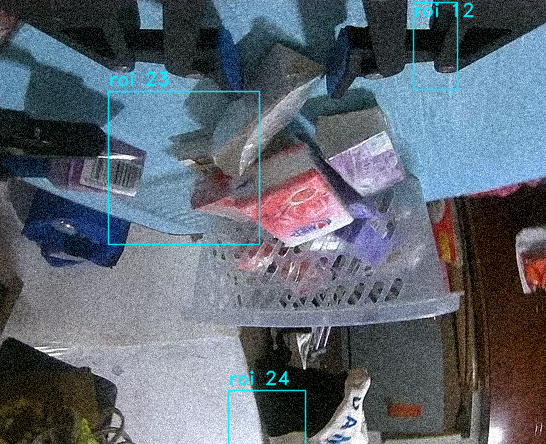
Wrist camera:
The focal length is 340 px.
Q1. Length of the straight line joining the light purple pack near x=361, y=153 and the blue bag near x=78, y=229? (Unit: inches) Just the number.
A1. 26.6

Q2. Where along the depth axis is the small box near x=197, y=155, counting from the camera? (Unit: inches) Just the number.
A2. 8.7

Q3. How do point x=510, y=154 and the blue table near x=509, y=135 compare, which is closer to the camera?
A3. blue table near x=509, y=135

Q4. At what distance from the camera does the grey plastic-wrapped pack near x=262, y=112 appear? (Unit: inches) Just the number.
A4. 5.6

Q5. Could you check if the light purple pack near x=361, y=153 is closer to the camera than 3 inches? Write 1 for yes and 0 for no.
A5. 0

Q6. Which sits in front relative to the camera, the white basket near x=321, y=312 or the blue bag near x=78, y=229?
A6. white basket

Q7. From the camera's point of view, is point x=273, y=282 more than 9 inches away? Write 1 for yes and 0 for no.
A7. 1

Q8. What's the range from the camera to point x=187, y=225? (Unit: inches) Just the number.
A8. 18.6

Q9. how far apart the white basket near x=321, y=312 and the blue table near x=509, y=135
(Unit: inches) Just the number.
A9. 8.5

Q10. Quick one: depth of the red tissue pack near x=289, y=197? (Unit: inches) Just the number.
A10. 7.6

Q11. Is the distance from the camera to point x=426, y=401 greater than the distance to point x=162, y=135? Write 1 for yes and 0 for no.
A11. 1

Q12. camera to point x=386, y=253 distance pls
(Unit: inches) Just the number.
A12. 10.8

